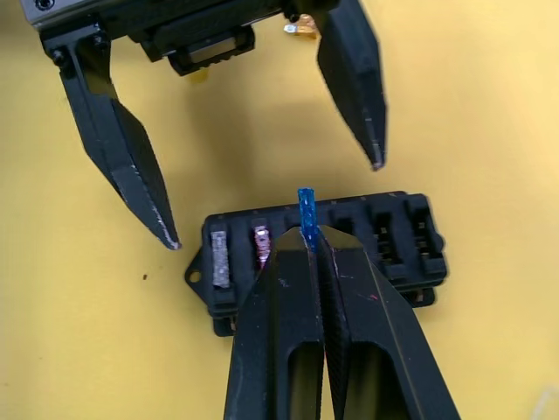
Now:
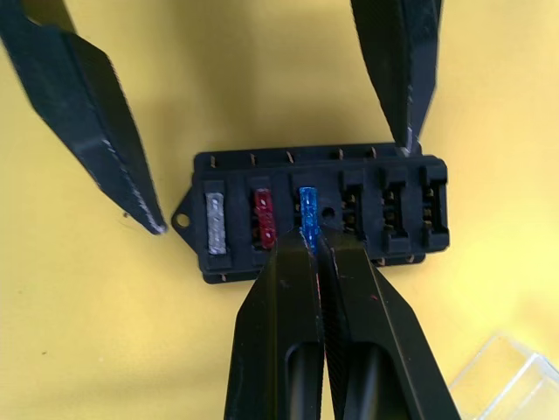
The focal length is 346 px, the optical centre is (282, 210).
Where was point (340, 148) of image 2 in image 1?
[332, 200]
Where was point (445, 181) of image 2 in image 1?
[428, 210]
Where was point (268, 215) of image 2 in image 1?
[267, 247]
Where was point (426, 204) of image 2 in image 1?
[419, 237]
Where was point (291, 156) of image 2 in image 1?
[288, 206]
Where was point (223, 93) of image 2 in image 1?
[230, 167]
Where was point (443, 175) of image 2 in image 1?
[424, 203]
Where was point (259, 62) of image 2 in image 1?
[260, 142]
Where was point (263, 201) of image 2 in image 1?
[262, 236]
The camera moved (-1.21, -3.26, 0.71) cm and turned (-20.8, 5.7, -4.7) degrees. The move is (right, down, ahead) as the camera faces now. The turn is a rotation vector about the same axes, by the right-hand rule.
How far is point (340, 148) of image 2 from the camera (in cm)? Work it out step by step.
In image 1: (332, 200)
Lens distortion: small
With the camera's turn undone = (332, 200) rotated by (20.8, -5.7, 4.7) degrees = (306, 71)
Shift in y = 71 - 148 = -77 px
Pixels from centre = 71 - 210 = -139 px
Depth = (focal length * move down - pixels from centre * move ahead) / shift = (346 * (-3.26) - (-139) * 0.71) / (-77) = (-1127.96 - (-98.69)) / (-77) = -1029.27 / (-77) = 13.4 cm
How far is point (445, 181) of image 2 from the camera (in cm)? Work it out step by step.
In image 1: (428, 210)
Lens distortion: small
With the camera's turn undone = (428, 210) rotated by (20.8, -5.7, 4.7) degrees = (401, 92)
Shift in y = 92 - 181 = -89 px
Pixels from centre = 92 - 210 = -118 px
Depth = (focal length * move down - pixels from centre * move ahead) / shift = (346 * (-3.26) - (-118) * 0.71) / (-89) = (-1127.96 - (-83.78)) / (-89) = -1044.18 / (-89) = 11.7 cm
